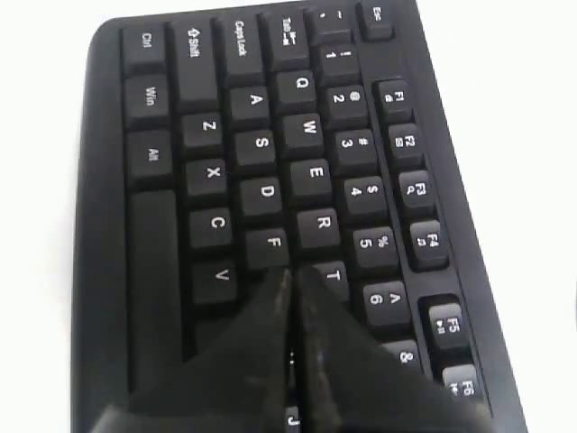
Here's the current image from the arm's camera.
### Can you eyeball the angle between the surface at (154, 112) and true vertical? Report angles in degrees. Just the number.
85

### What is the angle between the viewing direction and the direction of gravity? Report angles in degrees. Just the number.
15

